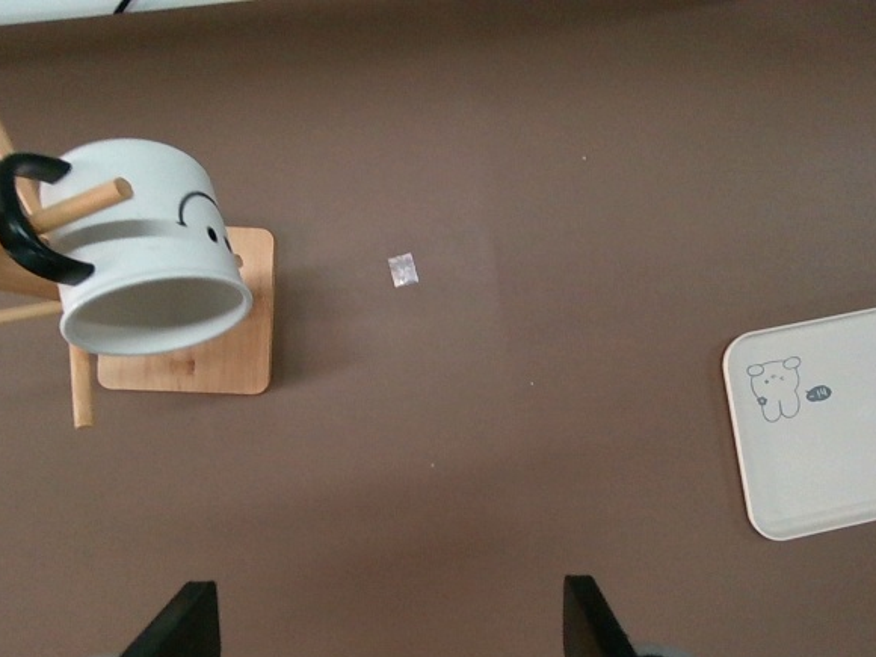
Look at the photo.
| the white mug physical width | 3.8 inches |
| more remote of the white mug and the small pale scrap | The small pale scrap |
